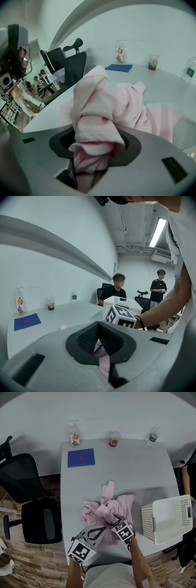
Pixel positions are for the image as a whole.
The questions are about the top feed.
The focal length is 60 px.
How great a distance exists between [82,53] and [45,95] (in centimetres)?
252.0

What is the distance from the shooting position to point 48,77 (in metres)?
1.006

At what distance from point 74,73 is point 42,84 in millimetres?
3299

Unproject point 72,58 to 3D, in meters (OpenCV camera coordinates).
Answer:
(-0.369, -0.570, 0.690)

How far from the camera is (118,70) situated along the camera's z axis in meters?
0.413

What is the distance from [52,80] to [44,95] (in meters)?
1.748

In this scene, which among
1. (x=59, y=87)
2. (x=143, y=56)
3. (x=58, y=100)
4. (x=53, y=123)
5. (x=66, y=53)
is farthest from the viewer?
(x=59, y=87)

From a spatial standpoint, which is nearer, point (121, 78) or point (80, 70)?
point (121, 78)

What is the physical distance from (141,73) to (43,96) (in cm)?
313.1

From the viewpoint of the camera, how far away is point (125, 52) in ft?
1.495

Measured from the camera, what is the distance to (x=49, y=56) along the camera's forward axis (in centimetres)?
81.3

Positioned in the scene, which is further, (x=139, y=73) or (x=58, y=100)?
(x=139, y=73)

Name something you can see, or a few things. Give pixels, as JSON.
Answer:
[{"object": "pink garment", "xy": [104, 103]}]

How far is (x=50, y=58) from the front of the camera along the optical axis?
2.800ft

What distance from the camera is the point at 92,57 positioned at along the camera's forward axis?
29.28 inches

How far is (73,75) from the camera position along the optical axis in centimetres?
74.4

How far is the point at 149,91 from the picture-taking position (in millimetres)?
214

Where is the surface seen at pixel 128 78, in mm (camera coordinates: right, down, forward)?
(179, -114, 314)
